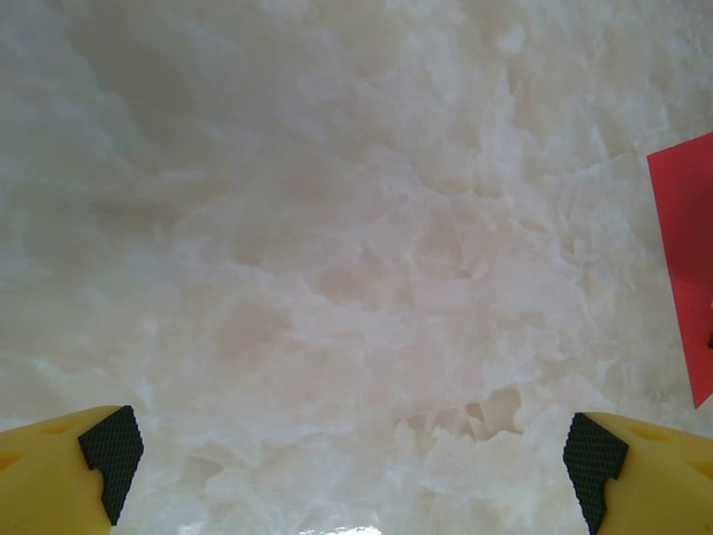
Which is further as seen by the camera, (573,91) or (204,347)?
(573,91)

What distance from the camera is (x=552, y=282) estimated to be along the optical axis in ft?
0.835

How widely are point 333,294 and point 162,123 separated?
3.64 inches

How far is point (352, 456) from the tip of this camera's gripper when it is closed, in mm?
106

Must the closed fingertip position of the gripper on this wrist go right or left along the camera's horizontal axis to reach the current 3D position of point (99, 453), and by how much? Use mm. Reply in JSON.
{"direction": "left", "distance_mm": 48}

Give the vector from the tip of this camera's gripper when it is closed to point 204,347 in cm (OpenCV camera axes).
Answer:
(-5.4, -0.6, 6.7)

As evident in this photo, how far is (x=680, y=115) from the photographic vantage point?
0.329 m

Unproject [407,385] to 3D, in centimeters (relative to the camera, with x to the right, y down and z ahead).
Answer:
(2.7, 5.3, 20.4)

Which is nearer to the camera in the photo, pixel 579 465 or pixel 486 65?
pixel 579 465

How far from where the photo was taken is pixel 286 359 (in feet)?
0.578

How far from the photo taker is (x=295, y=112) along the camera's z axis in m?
0.180

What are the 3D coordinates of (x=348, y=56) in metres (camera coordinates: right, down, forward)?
(0.000, -0.095, 0.192)

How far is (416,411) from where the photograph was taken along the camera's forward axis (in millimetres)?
206

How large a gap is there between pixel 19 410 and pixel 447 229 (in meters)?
0.184

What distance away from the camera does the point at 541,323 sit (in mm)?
250

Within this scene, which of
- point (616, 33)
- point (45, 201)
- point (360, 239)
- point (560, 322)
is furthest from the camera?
point (616, 33)

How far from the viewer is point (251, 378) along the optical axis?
16.9cm

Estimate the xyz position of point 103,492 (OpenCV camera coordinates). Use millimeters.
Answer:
(-47, 42, 83)

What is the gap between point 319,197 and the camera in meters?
0.184

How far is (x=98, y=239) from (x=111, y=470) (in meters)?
0.086

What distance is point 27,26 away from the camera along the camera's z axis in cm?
13.7

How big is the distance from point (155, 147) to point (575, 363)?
25.3cm

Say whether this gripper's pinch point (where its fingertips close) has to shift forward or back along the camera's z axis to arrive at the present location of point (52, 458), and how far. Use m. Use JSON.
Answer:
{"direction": "back", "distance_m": 0.024}

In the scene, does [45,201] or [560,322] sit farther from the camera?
[560,322]

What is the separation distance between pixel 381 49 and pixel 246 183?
0.092 m

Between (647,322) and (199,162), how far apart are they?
0.308m

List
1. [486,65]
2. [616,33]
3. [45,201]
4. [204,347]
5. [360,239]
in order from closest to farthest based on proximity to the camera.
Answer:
[45,201] < [204,347] < [360,239] < [486,65] < [616,33]
